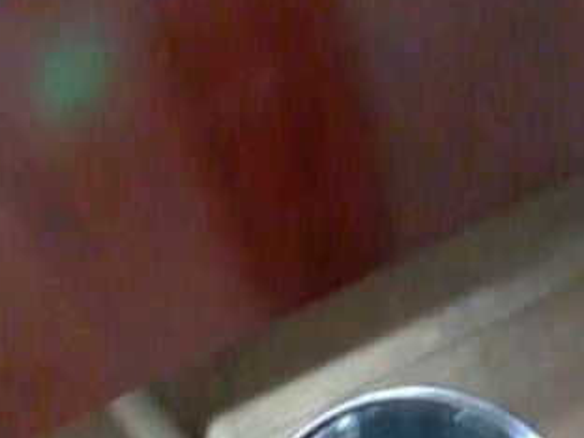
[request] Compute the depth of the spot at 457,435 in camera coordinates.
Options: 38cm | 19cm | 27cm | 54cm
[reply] 38cm
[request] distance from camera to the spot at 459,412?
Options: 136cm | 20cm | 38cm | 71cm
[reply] 38cm
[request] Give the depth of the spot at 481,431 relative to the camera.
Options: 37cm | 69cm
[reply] 37cm
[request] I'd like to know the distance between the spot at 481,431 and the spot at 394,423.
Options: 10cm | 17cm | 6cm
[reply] 6cm
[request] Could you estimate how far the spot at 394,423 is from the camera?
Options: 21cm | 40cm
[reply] 40cm
